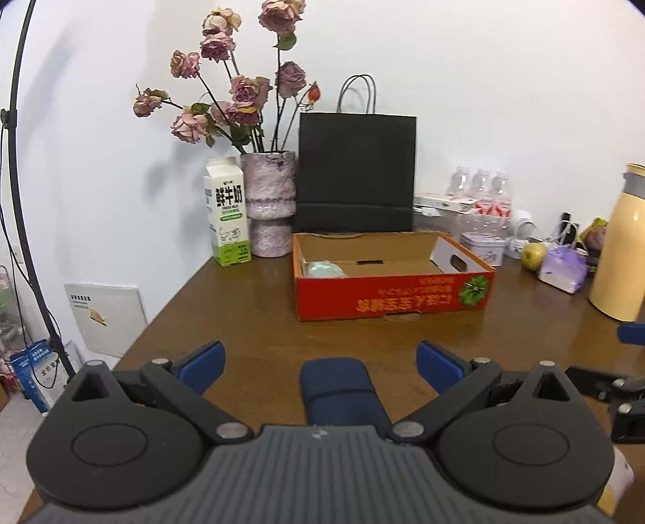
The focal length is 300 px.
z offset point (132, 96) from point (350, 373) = 13.6 in
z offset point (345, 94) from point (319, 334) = 9.2 in
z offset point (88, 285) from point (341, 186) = 10.1 in
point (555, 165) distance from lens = 25.7 in
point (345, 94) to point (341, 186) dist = 9.8 in
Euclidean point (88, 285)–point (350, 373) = 42.4 in
